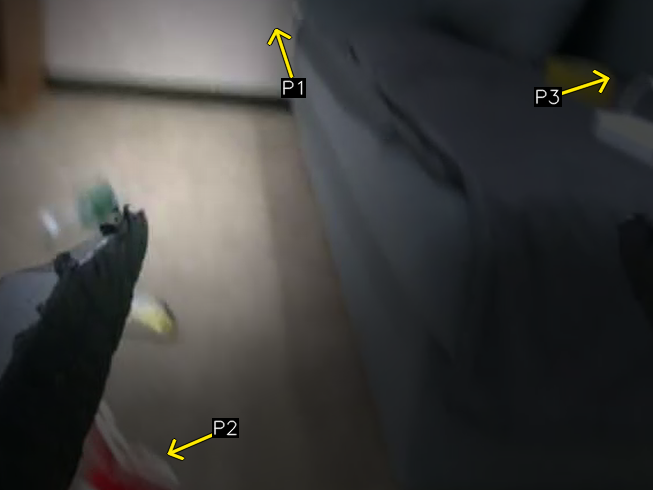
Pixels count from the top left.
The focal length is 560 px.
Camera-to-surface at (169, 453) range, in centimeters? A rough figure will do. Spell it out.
seventy centimetres
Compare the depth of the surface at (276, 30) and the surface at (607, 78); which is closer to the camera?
the surface at (607, 78)
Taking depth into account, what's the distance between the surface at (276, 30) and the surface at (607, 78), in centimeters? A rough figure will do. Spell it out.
one hundred twenty-one centimetres
